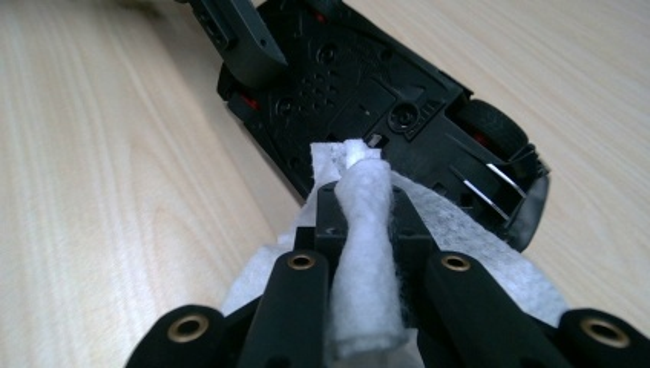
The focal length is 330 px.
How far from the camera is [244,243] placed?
5.30 inches

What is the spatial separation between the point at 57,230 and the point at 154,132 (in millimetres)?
58

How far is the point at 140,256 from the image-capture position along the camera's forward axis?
12.6cm

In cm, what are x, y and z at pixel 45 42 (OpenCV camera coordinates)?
(-15.9, -8.0, 18.8)

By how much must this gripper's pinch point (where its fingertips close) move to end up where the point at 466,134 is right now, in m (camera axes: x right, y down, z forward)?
(0.045, -0.025, 0.014)

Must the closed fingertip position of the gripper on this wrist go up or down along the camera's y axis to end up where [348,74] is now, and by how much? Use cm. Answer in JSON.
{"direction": "up", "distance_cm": 5.4}

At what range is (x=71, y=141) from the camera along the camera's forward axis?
0.15 meters

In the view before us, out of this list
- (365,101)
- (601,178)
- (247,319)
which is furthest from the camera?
(601,178)

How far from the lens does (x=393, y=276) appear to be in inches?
2.86

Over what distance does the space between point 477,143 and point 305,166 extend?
0.07 m

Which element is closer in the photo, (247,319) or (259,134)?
(247,319)

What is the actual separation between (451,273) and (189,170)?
4.90 inches

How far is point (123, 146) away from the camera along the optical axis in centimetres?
15.4

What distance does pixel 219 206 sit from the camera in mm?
143

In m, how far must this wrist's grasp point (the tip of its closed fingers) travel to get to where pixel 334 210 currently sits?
0.03

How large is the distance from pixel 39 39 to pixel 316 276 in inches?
8.94

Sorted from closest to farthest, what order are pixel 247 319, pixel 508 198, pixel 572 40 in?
1. pixel 247 319
2. pixel 508 198
3. pixel 572 40

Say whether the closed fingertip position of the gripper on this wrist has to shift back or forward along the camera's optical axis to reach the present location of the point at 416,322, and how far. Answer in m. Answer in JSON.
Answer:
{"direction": "back", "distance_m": 0.041}

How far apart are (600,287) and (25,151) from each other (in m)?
0.26

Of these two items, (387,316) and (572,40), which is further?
(572,40)

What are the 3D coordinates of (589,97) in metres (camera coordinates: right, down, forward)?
(0.183, -0.060, 0.229)

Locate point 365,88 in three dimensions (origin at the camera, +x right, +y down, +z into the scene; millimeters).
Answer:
(17, -41, 141)

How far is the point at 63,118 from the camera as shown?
0.16 m

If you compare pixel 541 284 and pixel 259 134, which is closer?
pixel 541 284

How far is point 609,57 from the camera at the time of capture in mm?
267

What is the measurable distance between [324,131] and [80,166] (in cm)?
10.8

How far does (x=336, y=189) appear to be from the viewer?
0.09 meters
